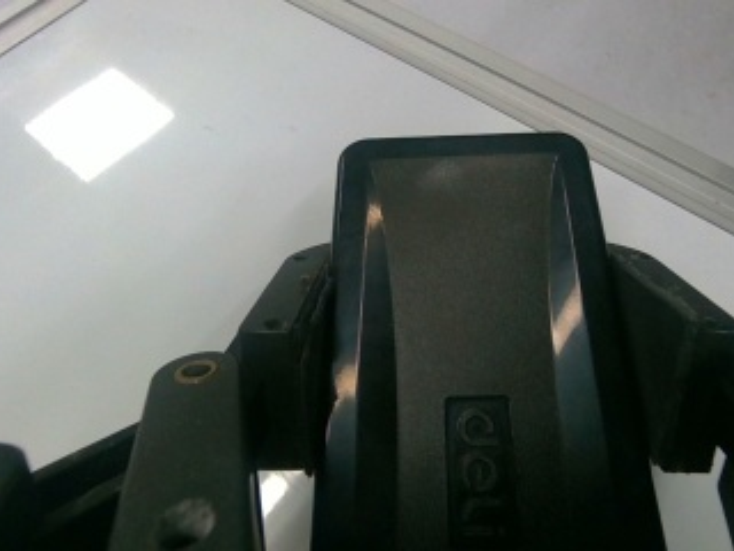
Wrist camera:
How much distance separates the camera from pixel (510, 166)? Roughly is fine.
~0.09 m
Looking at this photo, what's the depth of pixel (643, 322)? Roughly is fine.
~0.07 m
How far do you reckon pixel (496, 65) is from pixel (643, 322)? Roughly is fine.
~0.12 m
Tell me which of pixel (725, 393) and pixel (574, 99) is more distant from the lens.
Pixel (574, 99)
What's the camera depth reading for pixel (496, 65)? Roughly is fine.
~0.16 m
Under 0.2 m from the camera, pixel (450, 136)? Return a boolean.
True
